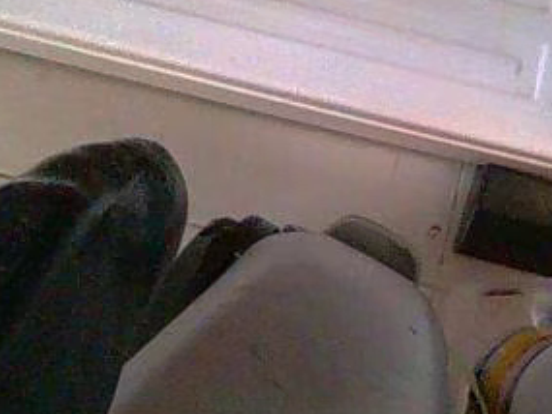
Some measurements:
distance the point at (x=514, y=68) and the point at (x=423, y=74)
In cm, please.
5.2
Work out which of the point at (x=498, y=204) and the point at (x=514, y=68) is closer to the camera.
point at (x=514, y=68)
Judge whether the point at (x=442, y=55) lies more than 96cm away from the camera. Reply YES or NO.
NO
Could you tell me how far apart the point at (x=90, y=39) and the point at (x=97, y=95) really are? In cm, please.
7.2
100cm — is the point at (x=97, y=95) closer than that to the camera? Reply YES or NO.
YES
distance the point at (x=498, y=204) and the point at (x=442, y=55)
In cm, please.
12.6
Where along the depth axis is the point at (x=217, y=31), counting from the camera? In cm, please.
44.9
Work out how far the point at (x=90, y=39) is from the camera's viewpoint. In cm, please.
47.1
